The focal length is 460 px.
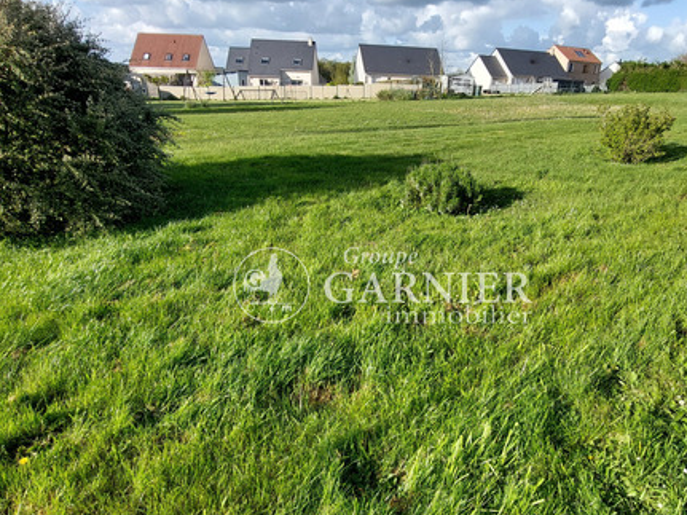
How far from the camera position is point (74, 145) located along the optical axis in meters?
5.20

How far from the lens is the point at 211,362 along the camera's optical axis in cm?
270

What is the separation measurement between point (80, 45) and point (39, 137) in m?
1.20

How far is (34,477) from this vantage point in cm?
191

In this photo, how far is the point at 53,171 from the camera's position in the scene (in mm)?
5084

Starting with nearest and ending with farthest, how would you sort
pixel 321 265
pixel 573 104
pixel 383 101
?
pixel 321 265 < pixel 573 104 < pixel 383 101

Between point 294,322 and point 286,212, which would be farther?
point 286,212

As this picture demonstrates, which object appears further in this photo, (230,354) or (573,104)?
(573,104)

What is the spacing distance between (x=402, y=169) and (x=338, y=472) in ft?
23.3

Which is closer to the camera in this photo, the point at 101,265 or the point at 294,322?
the point at 294,322

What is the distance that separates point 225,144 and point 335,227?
28.0 ft

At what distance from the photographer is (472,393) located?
233 cm

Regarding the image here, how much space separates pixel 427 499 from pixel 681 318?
242cm

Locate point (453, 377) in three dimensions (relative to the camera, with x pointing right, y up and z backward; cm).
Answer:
(62, -67, -248)

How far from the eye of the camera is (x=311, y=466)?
75.2 inches

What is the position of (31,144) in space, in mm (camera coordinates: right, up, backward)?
(-3071, 1104, -4945)

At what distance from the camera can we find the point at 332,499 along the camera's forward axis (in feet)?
5.79

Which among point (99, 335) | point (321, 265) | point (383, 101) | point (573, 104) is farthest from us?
point (383, 101)

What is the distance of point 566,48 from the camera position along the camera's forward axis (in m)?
76.4

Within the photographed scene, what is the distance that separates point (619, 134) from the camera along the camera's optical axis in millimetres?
8458

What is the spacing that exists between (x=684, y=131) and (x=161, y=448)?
638 inches

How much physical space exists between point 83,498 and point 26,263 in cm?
312

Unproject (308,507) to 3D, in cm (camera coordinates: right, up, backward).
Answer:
(-13, -98, -176)
